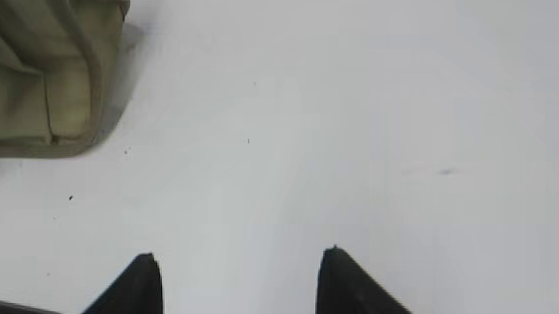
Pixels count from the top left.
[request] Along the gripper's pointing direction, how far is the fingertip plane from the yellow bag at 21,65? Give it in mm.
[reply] 260 mm.
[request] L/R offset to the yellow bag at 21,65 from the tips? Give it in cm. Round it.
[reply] Left by 15 cm.
